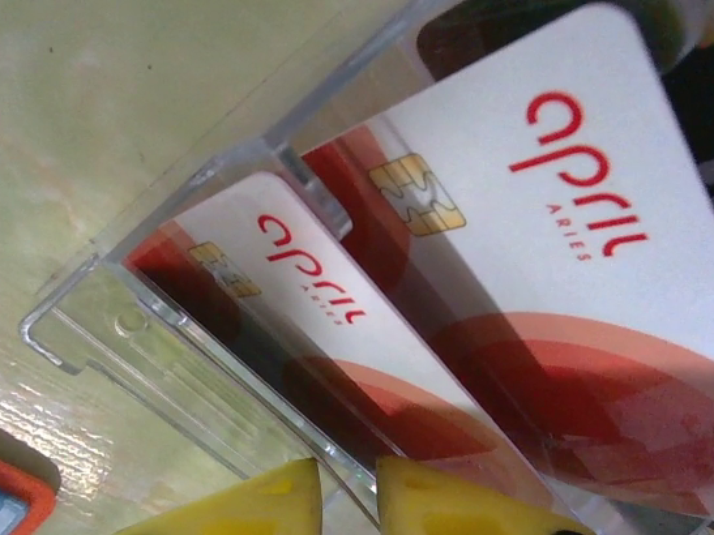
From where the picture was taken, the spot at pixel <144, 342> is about 12.3 centimetres away.
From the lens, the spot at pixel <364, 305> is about 6.5 centimetres away.
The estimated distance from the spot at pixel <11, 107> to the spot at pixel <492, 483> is 11.9 centimetres.
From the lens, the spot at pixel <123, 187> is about 11.3 centimetres away.
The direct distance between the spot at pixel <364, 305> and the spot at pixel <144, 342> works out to 8.0 centimetres.
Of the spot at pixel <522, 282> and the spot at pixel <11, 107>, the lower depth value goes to the spot at pixel <522, 282>.
